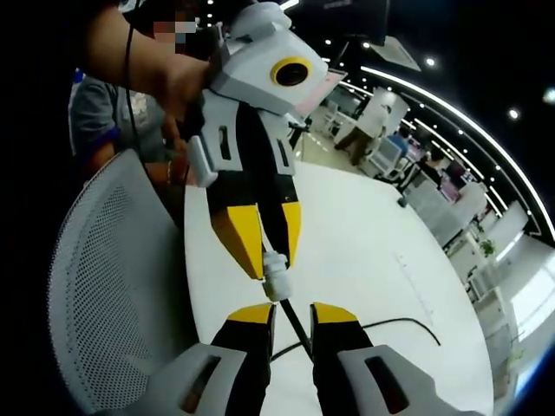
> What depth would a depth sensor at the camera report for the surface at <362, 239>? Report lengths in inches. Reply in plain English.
Estimated at 19.8 inches.
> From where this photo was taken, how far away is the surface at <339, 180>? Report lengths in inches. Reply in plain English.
28.9 inches or so.
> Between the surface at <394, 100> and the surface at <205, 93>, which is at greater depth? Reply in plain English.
The more distant is the surface at <394, 100>.
